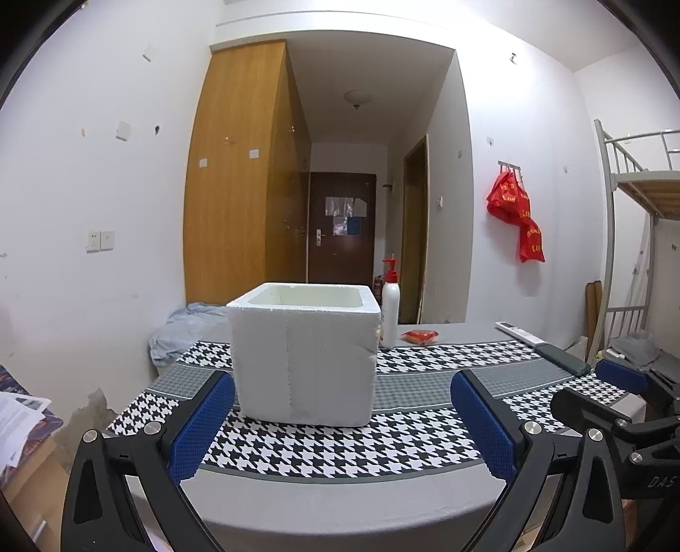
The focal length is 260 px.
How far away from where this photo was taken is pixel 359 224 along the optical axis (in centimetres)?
403.0

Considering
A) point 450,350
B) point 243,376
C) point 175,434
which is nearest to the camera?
point 175,434

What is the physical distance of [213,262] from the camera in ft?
5.06

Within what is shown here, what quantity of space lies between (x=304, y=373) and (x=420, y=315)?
2.28m

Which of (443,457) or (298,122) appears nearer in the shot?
(443,457)

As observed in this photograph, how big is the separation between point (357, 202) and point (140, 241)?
340.2 cm

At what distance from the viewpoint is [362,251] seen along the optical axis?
4.12 meters

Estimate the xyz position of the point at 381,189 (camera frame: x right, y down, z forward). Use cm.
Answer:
(63.2, -170.2, 391.7)

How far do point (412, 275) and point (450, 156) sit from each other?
159.9 cm

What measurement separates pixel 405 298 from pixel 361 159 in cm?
239.4

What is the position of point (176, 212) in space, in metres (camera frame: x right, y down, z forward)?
(-1.052, -0.526, 1.364)

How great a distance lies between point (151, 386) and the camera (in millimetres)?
352

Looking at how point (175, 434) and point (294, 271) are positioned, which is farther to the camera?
point (294, 271)

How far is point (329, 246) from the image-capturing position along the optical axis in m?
4.08

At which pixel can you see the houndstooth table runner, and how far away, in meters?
(340,446), 0.283 meters

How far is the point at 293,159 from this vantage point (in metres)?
2.29

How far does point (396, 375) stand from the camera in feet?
1.52

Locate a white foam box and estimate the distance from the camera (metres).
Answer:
(304, 355), 0.294 metres

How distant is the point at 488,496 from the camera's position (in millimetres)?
180

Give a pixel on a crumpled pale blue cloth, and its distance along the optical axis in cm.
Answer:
(183, 331), 122.3 cm
